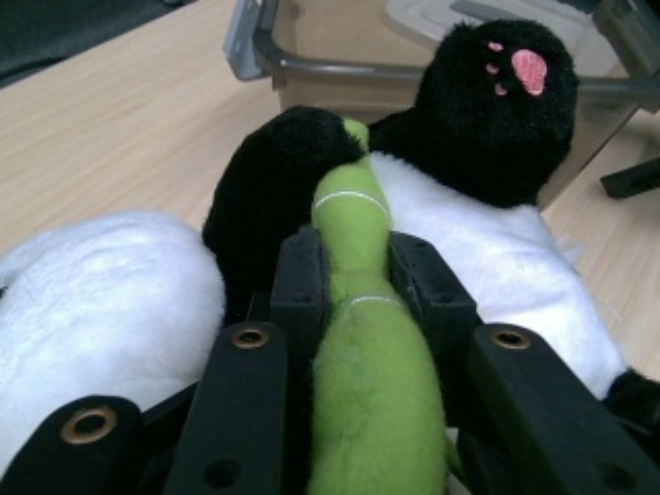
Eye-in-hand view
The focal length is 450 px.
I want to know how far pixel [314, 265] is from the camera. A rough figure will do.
9 cm, roughly.

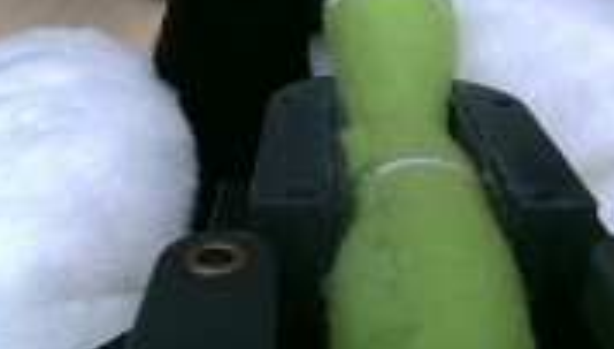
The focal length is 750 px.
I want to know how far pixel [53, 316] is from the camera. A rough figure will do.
8 cm, roughly.

